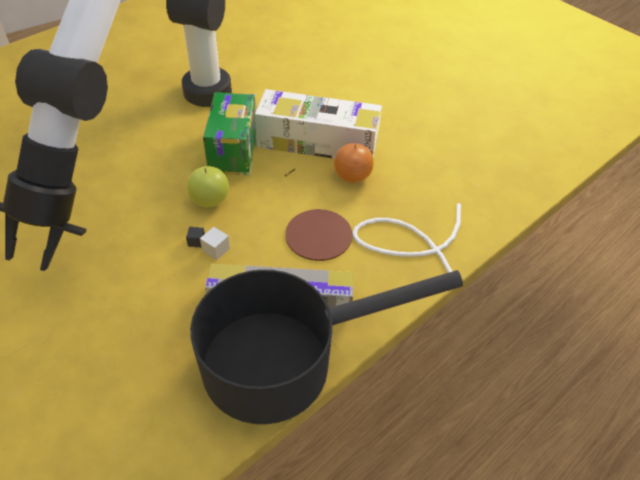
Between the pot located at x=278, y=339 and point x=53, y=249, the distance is 31.4 cm.
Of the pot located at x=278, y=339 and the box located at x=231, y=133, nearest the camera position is the pot.
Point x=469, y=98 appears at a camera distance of 122.9 cm.
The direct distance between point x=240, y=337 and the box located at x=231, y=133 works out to 34.5 cm.
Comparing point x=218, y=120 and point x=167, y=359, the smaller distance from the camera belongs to point x=167, y=359.
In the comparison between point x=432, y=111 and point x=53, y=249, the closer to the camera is point x=53, y=249.
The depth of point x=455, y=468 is 164.9 cm.
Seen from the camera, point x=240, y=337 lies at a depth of 85.8 cm.
